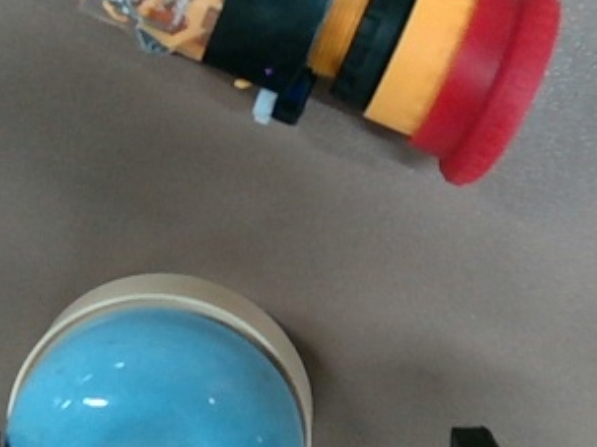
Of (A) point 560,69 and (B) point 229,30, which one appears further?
(A) point 560,69

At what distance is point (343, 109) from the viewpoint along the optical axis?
0.511 ft

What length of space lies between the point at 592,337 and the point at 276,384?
7.0 centimetres

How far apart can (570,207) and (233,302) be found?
0.073 metres

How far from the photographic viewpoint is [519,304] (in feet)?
0.543

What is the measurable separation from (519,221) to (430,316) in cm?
2.7

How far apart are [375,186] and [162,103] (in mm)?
47

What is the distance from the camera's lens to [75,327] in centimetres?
14.8

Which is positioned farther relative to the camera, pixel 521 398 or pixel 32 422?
pixel 521 398

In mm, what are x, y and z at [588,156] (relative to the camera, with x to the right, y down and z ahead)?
(60, -14, 158)

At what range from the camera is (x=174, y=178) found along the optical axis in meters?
0.159

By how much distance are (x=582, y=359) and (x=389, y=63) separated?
8.4 centimetres

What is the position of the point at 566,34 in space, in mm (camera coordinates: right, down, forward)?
(54, -38, 152)

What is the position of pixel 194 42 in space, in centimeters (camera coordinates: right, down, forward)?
(-1.8, -3.1, 12.6)

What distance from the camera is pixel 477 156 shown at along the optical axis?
0.417 ft

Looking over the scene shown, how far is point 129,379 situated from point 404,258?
0.062m

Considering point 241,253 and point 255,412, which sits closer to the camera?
point 255,412

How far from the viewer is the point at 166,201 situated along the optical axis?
0.160m

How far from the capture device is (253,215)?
0.528ft

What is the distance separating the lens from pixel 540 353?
16.8 centimetres

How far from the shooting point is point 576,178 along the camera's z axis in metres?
0.159
